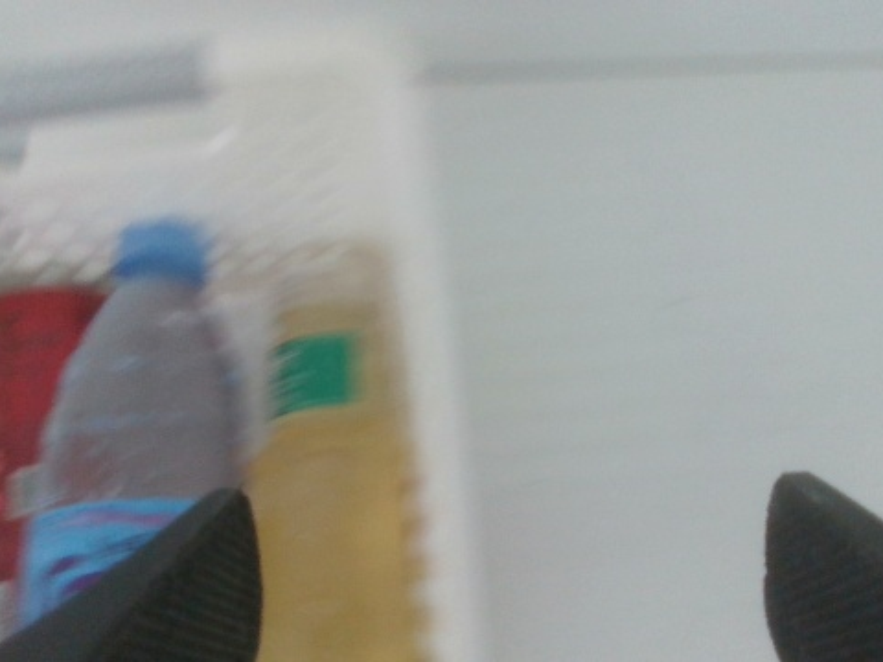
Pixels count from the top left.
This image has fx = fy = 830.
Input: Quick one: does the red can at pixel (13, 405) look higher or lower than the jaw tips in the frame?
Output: higher
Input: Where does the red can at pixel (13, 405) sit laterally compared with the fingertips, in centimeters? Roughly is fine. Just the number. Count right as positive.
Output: -18
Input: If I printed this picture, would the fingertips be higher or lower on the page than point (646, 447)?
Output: lower
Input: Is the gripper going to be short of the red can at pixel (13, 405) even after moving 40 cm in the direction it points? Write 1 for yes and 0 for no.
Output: 0
